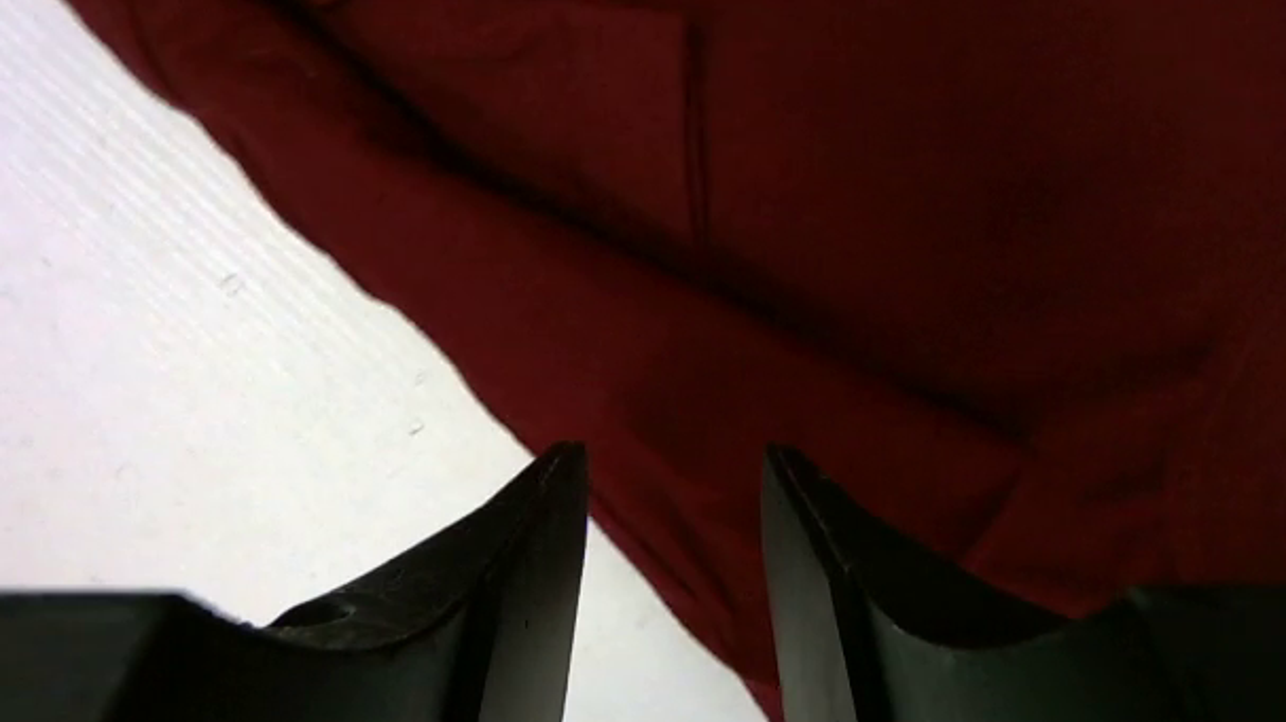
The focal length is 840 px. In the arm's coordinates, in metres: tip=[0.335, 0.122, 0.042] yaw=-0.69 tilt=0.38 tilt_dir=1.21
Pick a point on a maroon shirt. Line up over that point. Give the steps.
Maroon shirt: pixel (924, 161)
Where the gripper would land: (688, 384)
Offset right in the image ≈ 0.043 m
Offset up in the image ≈ 0.046 m
Image right, in the arm's axes = (cos(yaw), sin(yaw)) = (cos(-0.69), sin(-0.69)) = (0.771, -0.637)
Image up, in the arm's axes = (-sin(yaw), cos(yaw)) = (0.637, 0.771)
Move = offset right × image right + offset up × image up = 0.043 × (0.771, -0.637) + 0.046 × (0.637, 0.771) = (0.062, 0.008) m
Target = tip + move = (0.335, 0.122) + (0.062, 0.008) = (0.397, 0.130) m
Length of the move = √(0.062² + 0.008²) = 0.063 m
Already lined up (within 0.02 m)? 0.063 ≥ 0.02, so no
